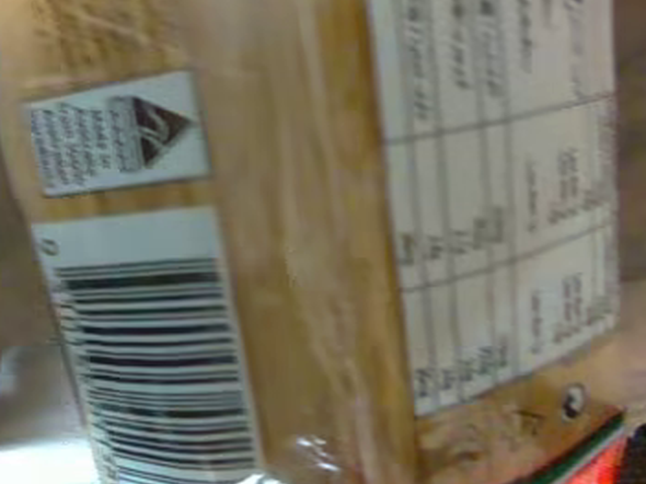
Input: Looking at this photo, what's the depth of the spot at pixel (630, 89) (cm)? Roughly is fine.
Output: Its depth is about 11 centimetres.
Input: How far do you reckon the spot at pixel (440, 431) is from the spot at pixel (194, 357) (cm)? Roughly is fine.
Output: Somewhere around 3 centimetres.
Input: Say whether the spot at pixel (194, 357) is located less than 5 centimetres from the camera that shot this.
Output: no
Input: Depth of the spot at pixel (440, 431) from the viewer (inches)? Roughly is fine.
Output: About 3 inches.
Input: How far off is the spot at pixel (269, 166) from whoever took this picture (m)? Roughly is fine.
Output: It's 0.06 metres away.
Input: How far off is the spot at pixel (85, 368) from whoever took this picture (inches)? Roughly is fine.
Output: About 3 inches from the camera.
